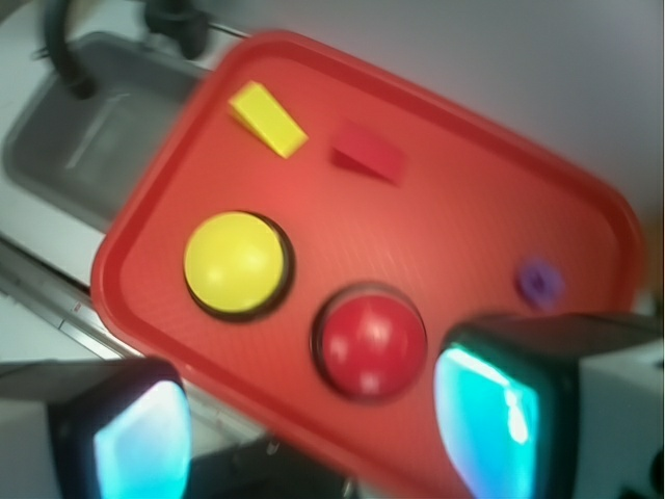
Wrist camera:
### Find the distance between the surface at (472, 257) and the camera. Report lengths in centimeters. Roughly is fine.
It's about 28 cm away.

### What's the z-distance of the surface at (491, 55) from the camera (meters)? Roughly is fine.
0.31 m from the camera.

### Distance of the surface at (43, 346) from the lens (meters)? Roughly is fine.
I'd estimate 0.26 m.

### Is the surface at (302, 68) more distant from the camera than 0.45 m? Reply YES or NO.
NO

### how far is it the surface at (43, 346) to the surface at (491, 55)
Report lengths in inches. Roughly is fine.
Roughly 19 in.

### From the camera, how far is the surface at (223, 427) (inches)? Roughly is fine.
The surface at (223, 427) sits about 10 in away.

